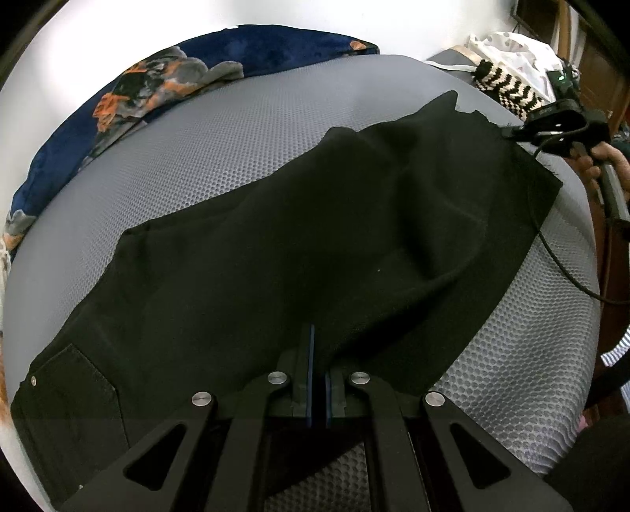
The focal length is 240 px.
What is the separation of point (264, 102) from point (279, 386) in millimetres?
359

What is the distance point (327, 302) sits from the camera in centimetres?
14.1

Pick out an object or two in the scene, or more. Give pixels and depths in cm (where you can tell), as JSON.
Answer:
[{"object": "grey mesh mattress", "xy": [244, 130]}, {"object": "blue flowered blanket", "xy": [164, 87], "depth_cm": 26.9}, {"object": "black pants", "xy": [299, 253], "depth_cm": 15.0}, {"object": "black-and-white zigzag cloth", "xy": [508, 89]}]

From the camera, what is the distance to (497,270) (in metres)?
0.15

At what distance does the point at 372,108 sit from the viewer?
27.3cm

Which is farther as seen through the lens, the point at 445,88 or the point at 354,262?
the point at 445,88

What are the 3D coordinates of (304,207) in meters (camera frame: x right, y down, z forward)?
(-0.007, -0.040, 0.162)

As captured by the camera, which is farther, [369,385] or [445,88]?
[445,88]

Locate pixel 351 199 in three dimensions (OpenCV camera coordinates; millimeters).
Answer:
(26, -48, 171)

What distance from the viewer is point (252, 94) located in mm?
309

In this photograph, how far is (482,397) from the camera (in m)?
0.12

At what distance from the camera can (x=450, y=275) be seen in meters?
0.14

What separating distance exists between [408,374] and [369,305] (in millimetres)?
48

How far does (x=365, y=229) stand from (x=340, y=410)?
12.1 cm

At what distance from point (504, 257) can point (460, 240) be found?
0.177ft

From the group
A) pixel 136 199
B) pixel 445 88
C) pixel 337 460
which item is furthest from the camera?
pixel 445 88

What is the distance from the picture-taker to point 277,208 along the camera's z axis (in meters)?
0.16

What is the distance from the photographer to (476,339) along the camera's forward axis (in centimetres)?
13.4
